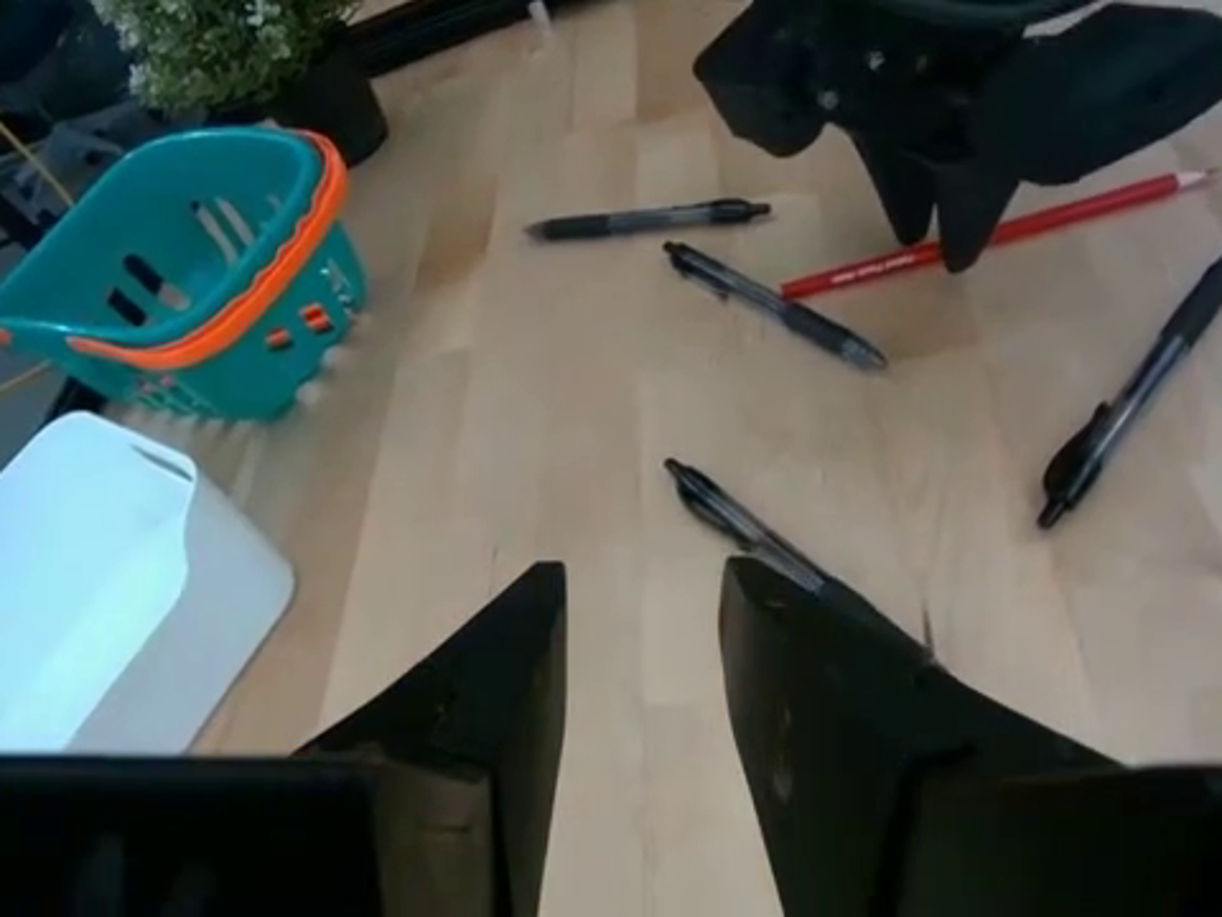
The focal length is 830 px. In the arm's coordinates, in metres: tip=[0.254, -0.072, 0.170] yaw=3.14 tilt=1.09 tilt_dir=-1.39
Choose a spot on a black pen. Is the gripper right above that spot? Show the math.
Black pen: at (1078, 459)
Going straight down, the gripper lands at: (798, 914)
Gap right in the picture ≈ 0.120 m
Gap up in the picture ≈ 0.127 m
Picture right, in the arm's axes = (cos(yaw), sin(yaw)) = (cos(3.14), sin(3.14)) = (-1.000, 0.002)
Picture up, in the arm's axes = (-sin(yaw), cos(yaw)) = (-0.002, -1.000)
Move = gap right × picture right + gap up × picture up = 0.120 × (-1.000, 0.002) + 0.127 × (-0.002, -1.000) = (-0.120, -0.127) m
New position = tip + move = (0.254, -0.072) + (-0.120, -0.127) = (0.134, -0.199) m
Length of the move = √((-0.120)² + (-0.127)²) = 0.175 m
Lined up (within 0.02 m)? 0.175 ≥ 0.02, so no
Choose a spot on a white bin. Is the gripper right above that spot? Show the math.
White bin: at (77, 620)
Going straight down, the gripper lands at: (798, 914)
Gap right in the picture ≈ -0.347 m
Gap up in the picture ≈ 0.168 m
Picture right, in the arm's axes = (cos(yaw), sin(yaw)) = (cos(3.14), sin(3.14)) = (-1.000, 0.002)
Picture up, in the arm's axes = (-sin(yaw), cos(yaw)) = (-0.002, -1.000)
Move = gap right × picture right + gap up × picture up = -0.347 × (-1.000, 0.002) + 0.168 × (-0.002, -1.000) = (0.347, -0.169) m
New position = tip + move = (0.254, -0.072) + (0.347, -0.169) = (0.601, -0.241) m
Length of the move = √(0.347² + (-0.169)²) = 0.386 m
Lined up (within 0.02 m)? 0.386 ≥ 0.02, so no
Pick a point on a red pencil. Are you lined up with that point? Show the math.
Red pencil: at (1164, 187)
Going straight down, the gripper lands at: (798, 914)
Gap right in the picture ≈ 0.199 m
Gap up in the picture ≈ 0.250 m
Picture right, in the arm's axes = (cos(yaw), sin(yaw)) = (cos(3.14), sin(3.14)) = (-1.000, 0.002)
Picture up, in the arm's axes = (-sin(yaw), cos(yaw)) = (-0.002, -1.000)
Move = gap right × picture right + gap up × picture up = 0.199 × (-1.000, 0.002) + 0.250 × (-0.002, -1.000) = (-0.200, -0.250) m
New position = tip + move = (0.254, -0.072) + (-0.200, -0.250) = (0.054, -0.322) m
Length of the move = √((-0.200)² + (-0.250)²) = 0.320 m
Lined up (within 0.02 m)? 0.320 ≥ 0.02, so no
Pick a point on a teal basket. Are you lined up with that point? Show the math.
Teal basket: at (230, 301)
Going straight down, the gripper lands at: (798, 914)
Gap right in the picture ≈ -0.212 m
Gap up in the picture ≈ 0.269 m
Picture right, in the arm's axes = (cos(yaw), sin(yaw)) = (cos(3.14), sin(3.14)) = (-1.000, 0.002)
Picture up, in the arm's axes = (-sin(yaw), cos(yaw)) = (-0.002, -1.000)
Move = gap right × picture right + gap up × picture up = -0.212 × (-1.000, 0.002) + 0.269 × (-0.002, -1.000) = (0.211, -0.269) m
New position = tip + move = (0.254, -0.072) + (0.211, -0.269) = (0.465, -0.341) m
Length of the move = √(0.211² + (-0.269)²) = 0.342 m
Lined up (within 0.02 m)? 0.342 ≥ 0.02, so no
